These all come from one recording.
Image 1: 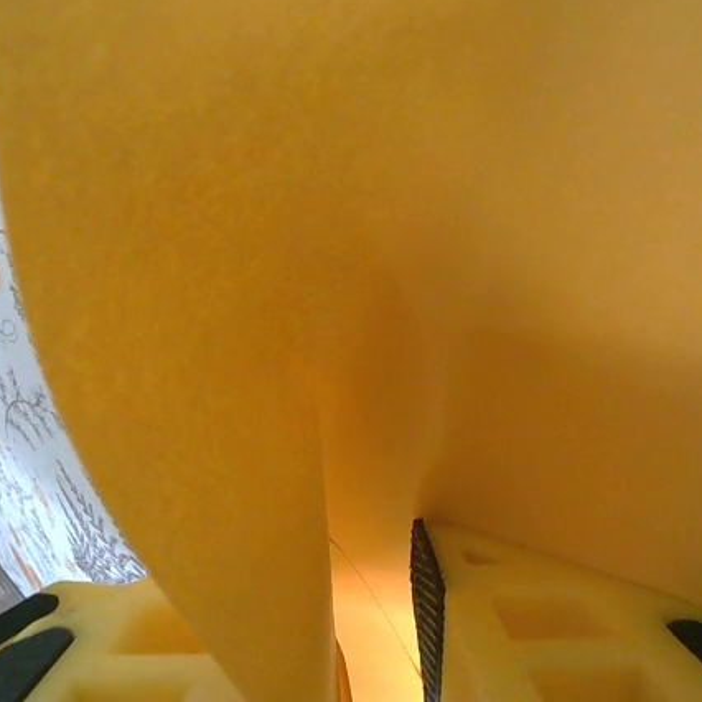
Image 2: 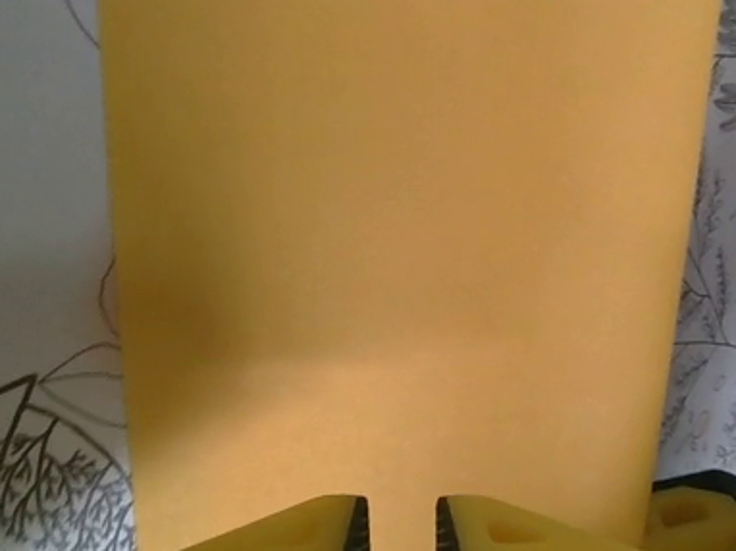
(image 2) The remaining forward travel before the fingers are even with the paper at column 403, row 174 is 3.5 centimetres.
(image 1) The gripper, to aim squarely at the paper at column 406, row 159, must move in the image up.
